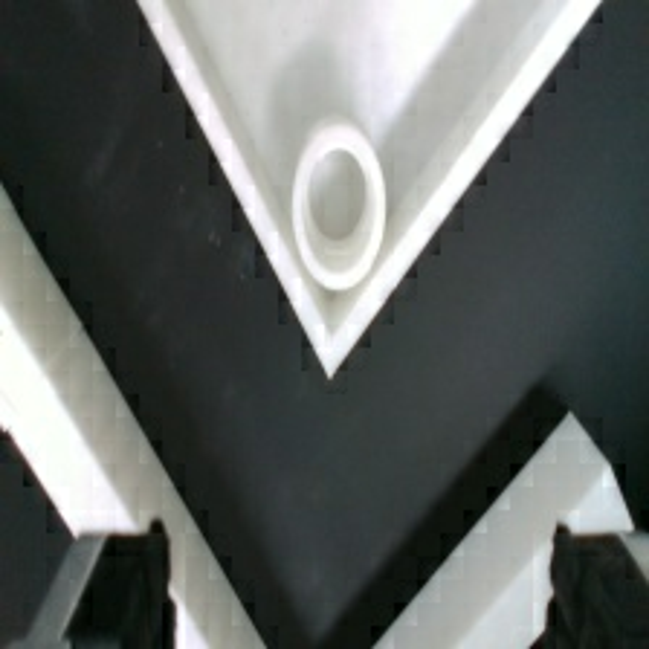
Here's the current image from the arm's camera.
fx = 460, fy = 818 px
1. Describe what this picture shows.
A gripper's two dark fingertips are seen above a dark surface with white pieces on it, one of them a raised-edge piece with a small white ring in its corner.
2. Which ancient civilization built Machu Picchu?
The Inca
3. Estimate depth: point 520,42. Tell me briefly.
Point 520,42 sits about 0.167 m away.
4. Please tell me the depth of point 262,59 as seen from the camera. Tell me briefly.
It's about 0.172 m away.
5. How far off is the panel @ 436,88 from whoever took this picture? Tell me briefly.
The depth is 0.177 m.
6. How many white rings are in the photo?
One
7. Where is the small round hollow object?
It is in the pointed corner of the white piece with raised edges.
